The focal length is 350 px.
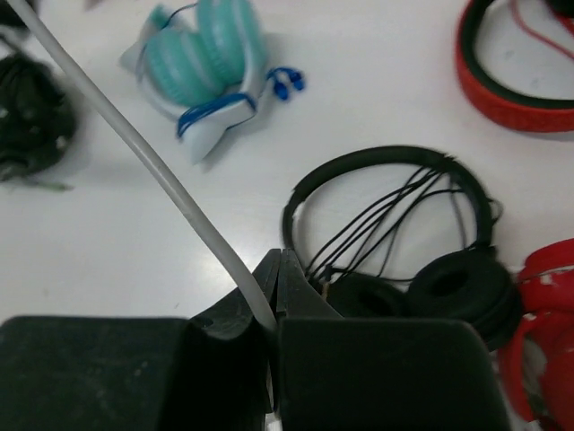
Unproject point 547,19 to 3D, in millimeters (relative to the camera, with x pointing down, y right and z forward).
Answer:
(-176, 229, 316)

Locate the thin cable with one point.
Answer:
(153, 162)

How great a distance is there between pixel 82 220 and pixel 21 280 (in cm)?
9.5

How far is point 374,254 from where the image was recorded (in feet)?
0.97

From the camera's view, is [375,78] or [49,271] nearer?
[375,78]

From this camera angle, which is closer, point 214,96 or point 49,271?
point 214,96

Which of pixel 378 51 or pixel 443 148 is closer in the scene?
pixel 443 148

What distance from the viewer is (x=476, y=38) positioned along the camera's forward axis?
298mm

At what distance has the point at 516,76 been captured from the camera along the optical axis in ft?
1.01

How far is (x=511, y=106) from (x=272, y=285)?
260 mm

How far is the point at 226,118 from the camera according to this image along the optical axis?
339 millimetres

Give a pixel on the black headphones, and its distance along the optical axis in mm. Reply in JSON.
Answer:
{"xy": [450, 285], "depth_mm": 224}

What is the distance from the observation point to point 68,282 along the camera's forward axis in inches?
14.69

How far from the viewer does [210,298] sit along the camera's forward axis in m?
0.33

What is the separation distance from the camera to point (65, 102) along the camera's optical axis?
1.370 ft

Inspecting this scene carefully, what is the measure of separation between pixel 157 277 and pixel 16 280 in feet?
0.61

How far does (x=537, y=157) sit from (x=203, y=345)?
1.075 feet

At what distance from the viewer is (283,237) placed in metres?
0.30

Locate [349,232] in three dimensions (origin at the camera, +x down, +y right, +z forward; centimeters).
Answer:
(1.7, 4.7, 30.7)
